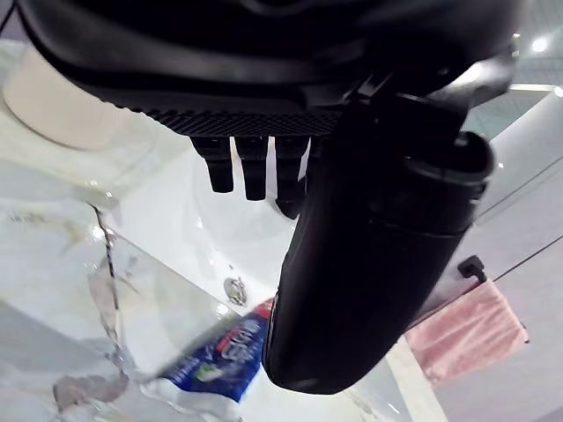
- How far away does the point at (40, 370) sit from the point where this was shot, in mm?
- 137 mm.
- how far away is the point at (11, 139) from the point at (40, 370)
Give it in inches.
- 5.8 in.
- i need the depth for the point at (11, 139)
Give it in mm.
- 186 mm.
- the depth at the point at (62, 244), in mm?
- 162 mm.
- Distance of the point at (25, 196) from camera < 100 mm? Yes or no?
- No.
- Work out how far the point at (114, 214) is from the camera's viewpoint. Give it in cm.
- 20.7 cm.
